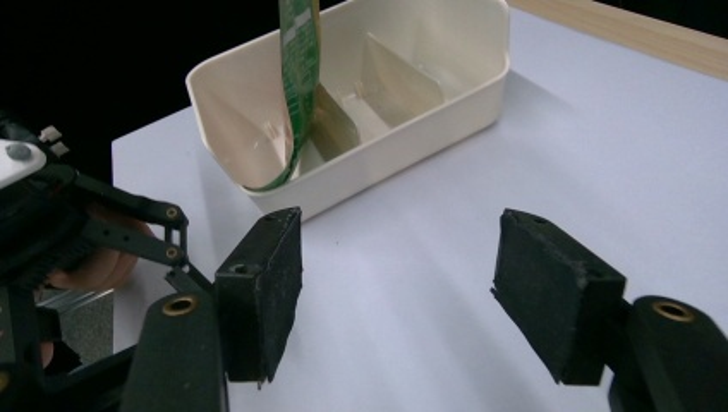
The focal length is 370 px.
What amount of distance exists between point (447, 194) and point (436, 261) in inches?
2.30

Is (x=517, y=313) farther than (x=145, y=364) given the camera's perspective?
Yes

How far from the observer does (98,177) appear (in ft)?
3.564

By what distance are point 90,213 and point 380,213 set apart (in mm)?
180

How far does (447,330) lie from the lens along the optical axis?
215 mm

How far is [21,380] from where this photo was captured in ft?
0.529

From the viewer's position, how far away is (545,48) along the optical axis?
1.242 feet

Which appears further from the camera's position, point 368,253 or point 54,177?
point 368,253

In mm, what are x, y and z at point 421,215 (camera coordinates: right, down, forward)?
(43, 6, 272)

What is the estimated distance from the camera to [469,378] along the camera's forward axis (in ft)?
0.643

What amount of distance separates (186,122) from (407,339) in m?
0.366

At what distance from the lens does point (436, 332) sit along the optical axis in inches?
8.50

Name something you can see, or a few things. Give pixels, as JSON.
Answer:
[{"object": "tray", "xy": [404, 112]}]

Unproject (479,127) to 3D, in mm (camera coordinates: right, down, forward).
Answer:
(97, -65, 307)

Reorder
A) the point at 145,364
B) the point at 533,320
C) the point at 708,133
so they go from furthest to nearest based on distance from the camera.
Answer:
the point at 708,133 > the point at 533,320 > the point at 145,364

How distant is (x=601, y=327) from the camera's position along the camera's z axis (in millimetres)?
71

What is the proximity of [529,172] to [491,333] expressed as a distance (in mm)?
129

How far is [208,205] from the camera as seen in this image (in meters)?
0.334
